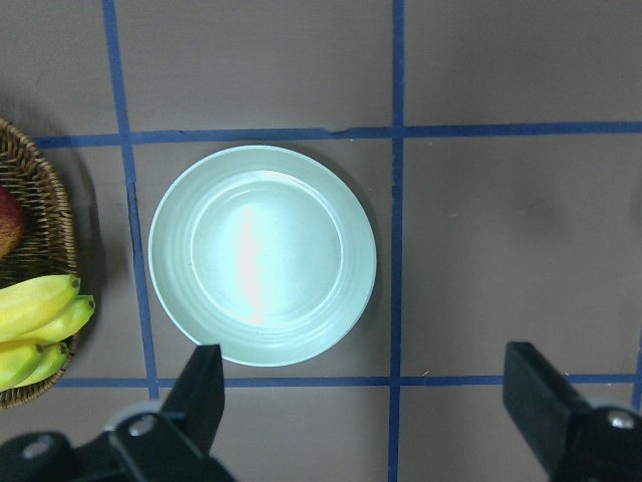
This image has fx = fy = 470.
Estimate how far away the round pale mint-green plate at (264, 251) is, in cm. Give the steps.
Real size ≈ 19.9 cm
Edge pixels: (159, 204), (365, 306)
Size in the image = √((365 - 159)² + (306 - 204)²) = 230 px
Depth = focal length × real size / size in the image = 470 × 19.9 / 230 = 40.7 cm
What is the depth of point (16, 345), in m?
0.368
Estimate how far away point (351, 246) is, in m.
0.417
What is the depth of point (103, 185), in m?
0.422
